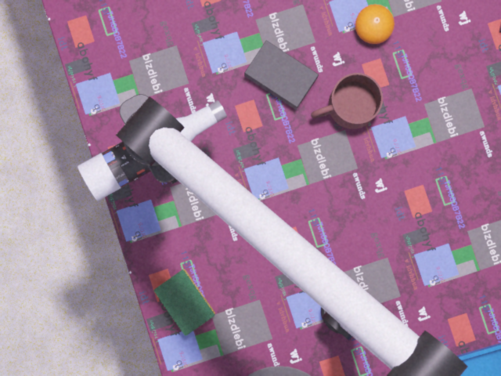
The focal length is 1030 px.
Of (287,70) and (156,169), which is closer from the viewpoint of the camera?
(156,169)

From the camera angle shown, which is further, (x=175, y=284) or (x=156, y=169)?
(x=175, y=284)

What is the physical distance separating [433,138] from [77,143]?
3.320 feet

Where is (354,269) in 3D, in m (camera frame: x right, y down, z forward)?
(0.178, 0.140, 1.769)

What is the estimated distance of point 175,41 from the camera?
1792 millimetres

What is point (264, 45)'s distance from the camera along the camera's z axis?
1.755 metres

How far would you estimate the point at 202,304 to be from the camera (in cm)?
172.8

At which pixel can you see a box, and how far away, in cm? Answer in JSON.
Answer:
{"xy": [281, 74], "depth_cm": 175.2}

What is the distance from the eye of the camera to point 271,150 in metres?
1.781

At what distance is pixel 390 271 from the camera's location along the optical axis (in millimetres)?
1769

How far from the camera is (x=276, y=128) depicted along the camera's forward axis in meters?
1.783

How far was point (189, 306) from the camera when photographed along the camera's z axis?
1728mm

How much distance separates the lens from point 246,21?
1794 mm

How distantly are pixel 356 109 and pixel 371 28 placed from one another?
14.2cm

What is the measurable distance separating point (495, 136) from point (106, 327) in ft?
3.618

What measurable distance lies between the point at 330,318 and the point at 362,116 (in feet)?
1.194

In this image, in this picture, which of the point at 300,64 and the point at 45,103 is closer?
the point at 300,64

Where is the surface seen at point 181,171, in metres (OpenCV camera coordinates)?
(-0.081, -0.019, 1.208)
